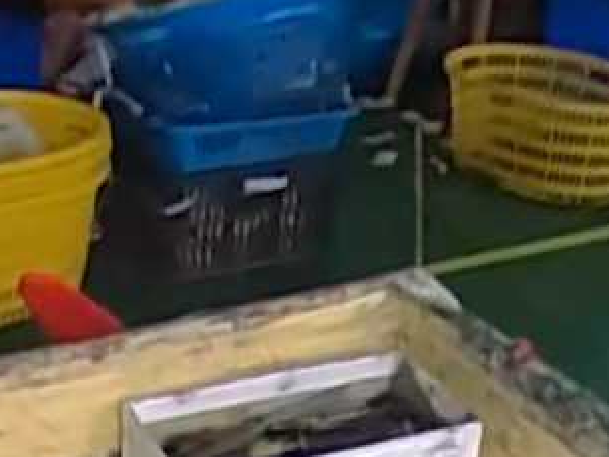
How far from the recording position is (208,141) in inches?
112.95

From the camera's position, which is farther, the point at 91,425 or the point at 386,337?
the point at 386,337

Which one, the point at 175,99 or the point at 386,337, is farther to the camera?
the point at 175,99

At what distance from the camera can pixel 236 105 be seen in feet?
9.094

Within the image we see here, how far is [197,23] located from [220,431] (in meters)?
2.023

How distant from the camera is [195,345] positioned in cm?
78.6

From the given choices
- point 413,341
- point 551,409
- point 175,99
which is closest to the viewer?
point 551,409

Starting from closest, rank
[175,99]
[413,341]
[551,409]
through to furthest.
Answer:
[551,409], [413,341], [175,99]

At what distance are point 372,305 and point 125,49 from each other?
7.086 feet

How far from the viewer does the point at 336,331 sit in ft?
2.773

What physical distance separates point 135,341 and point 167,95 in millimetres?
2102

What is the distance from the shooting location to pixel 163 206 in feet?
9.429

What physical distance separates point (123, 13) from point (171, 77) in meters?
0.215

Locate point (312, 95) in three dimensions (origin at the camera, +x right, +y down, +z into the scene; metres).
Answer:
(0.016, -0.274, 2.780)

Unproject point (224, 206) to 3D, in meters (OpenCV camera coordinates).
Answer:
(-0.171, -0.047, 2.841)

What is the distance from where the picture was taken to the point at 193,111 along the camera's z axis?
9.056ft

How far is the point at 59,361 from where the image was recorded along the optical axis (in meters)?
0.744

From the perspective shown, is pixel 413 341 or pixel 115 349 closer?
pixel 115 349

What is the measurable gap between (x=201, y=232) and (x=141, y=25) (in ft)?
1.483

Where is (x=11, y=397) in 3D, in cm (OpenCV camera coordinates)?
(-16.2, 9.3, 72.8)

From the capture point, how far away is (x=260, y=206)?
2.840 metres

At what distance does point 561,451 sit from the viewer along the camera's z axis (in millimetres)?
746

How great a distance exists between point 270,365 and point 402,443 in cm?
11.0
